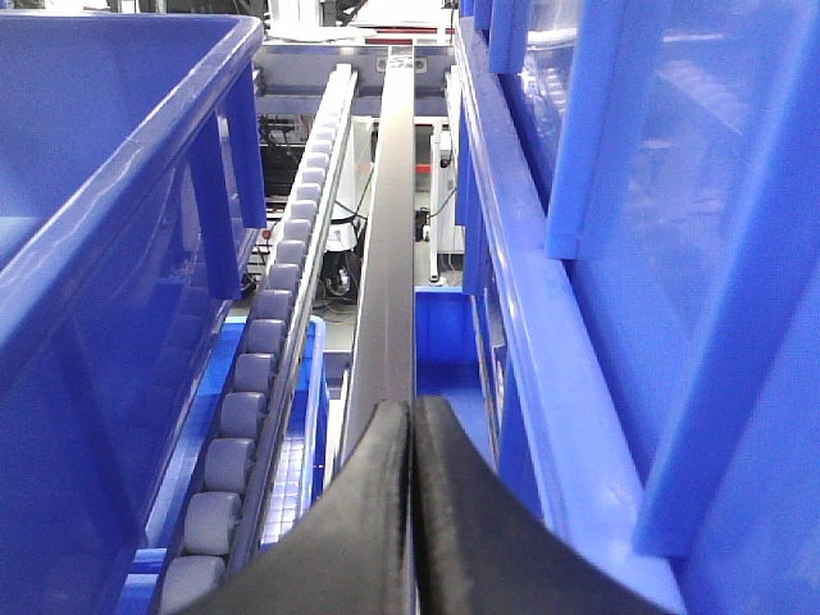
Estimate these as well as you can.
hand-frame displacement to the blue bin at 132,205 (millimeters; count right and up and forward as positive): [-104, 13, 137]
